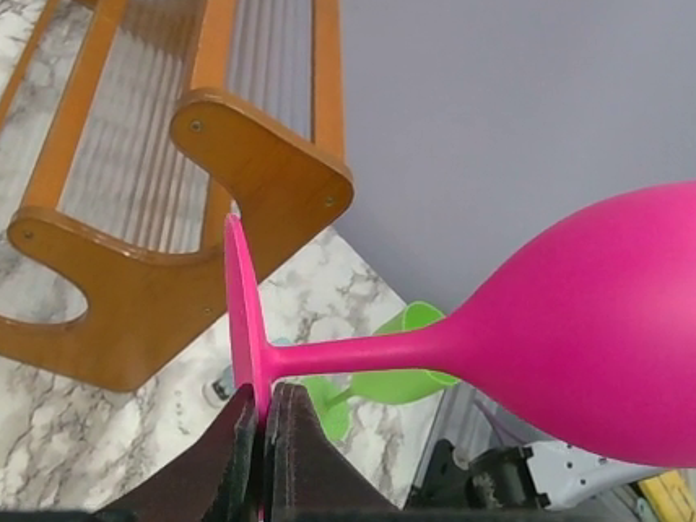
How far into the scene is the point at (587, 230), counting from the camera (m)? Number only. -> 0.171
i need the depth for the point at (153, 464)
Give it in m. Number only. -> 0.516
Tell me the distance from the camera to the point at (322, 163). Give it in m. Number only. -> 0.345
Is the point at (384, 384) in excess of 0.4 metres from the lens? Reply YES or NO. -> YES.
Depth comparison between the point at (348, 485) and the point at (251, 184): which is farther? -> point at (251, 184)
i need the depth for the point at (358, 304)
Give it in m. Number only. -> 0.823
